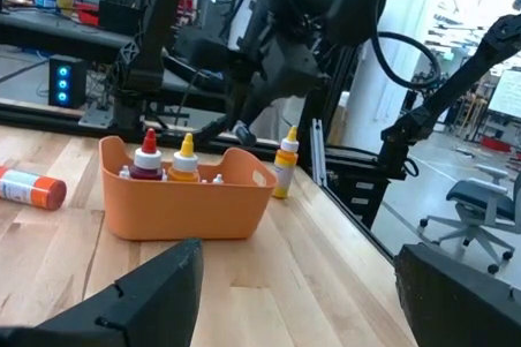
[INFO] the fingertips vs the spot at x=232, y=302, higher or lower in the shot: higher
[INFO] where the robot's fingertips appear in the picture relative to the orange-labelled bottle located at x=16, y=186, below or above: below
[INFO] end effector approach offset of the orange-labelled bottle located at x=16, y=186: 30.4 centimetres
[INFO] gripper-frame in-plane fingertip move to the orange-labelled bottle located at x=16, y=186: 30.3 centimetres to the left, 8.6 centimetres down
